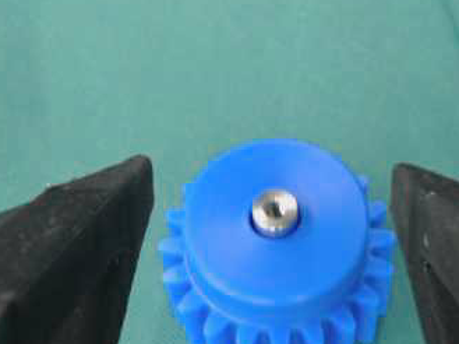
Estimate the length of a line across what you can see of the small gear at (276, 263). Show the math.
Real size ≈ 6.4 cm
Endpoints: (161, 242), (391, 284)
Apparent size = √((391 - 161)² + (284 - 242)²) = 234 px
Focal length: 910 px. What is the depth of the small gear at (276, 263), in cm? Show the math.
Distance = focal length · real size / apparent size = 910 · 6.4 / 234 = 24.9 cm
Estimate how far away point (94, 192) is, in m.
0.131
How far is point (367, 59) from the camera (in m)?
0.318
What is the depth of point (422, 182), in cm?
14.6
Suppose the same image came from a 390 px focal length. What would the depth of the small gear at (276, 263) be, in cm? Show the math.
Distance = focal length · real size / apparent size = 390 · 6.4 / 234 = 10.7 cm
